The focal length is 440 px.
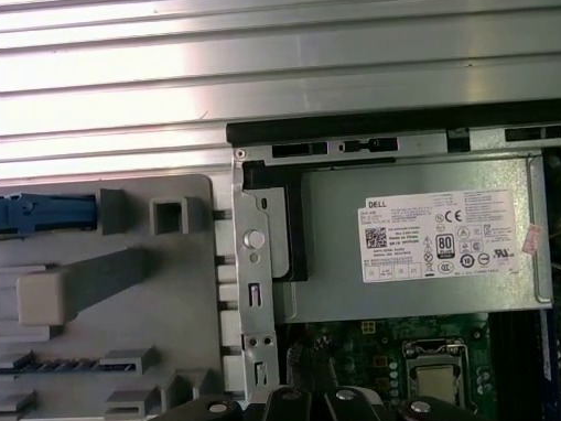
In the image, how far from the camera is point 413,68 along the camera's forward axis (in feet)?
1.210

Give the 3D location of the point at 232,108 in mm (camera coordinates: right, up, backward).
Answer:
(-42, 89, -379)

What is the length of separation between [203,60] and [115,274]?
0.643 ft

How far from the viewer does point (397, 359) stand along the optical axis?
0.356 metres

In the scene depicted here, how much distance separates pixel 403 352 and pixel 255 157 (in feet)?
0.749

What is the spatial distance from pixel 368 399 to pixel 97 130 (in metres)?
0.351

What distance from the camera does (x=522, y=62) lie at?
36.3 cm

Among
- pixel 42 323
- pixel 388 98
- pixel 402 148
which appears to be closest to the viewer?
pixel 402 148

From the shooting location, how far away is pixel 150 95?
383mm

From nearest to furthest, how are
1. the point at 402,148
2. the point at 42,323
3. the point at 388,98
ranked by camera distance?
the point at 402,148
the point at 42,323
the point at 388,98

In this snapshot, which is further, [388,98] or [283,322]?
[388,98]

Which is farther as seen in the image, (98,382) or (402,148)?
(98,382)

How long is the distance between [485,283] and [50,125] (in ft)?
1.224

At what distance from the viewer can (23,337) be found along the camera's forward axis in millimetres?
376

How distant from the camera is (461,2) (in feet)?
1.195

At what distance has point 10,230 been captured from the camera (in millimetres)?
248

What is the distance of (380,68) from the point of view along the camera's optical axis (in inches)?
14.58

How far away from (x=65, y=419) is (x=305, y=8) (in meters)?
0.420

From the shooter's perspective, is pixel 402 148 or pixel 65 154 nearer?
pixel 402 148

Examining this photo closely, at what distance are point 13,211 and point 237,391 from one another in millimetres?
238

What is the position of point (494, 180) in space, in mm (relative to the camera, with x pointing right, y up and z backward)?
(106, 15, -213)

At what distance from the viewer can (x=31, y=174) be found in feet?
1.287

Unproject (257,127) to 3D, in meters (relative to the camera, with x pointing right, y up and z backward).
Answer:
(-0.011, 0.040, -0.208)
